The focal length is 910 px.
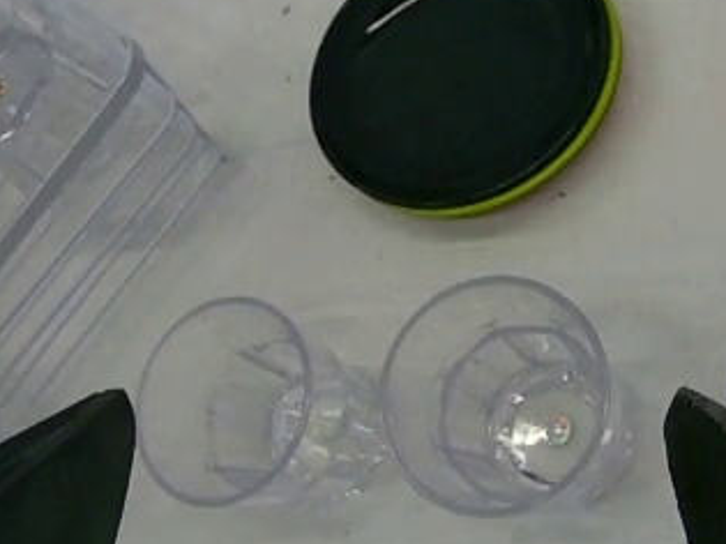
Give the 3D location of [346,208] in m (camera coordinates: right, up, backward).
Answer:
(-0.008, 0.032, -0.465)

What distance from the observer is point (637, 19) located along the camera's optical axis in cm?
42.1

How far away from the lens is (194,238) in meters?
0.506

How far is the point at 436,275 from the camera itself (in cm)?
42.9

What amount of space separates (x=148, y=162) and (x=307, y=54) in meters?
0.115

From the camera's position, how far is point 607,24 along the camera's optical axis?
0.397 meters

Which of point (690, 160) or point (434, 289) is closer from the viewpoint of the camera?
point (690, 160)

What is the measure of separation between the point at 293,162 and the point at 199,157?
2.57 inches

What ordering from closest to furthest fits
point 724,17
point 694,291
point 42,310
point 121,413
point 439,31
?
point 121,413, point 694,291, point 724,17, point 439,31, point 42,310

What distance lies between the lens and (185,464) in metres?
0.387

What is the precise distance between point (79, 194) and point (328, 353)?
21.3 cm

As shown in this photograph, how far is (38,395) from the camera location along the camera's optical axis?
0.523m

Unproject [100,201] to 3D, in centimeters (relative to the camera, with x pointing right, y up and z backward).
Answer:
(-15.7, 4.2, -54.8)

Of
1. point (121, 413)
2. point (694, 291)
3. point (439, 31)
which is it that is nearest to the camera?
point (121, 413)

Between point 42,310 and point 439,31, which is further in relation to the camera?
point 42,310

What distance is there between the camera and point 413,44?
1.481 ft

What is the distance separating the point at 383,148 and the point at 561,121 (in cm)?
8.8

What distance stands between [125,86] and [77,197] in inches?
6.94

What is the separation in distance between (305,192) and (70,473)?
0.364m

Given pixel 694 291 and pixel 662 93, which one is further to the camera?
pixel 662 93

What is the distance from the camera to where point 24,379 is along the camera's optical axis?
0.532 metres

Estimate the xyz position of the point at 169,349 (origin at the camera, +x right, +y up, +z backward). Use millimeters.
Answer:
(-81, -32, -383)

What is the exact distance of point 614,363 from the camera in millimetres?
378
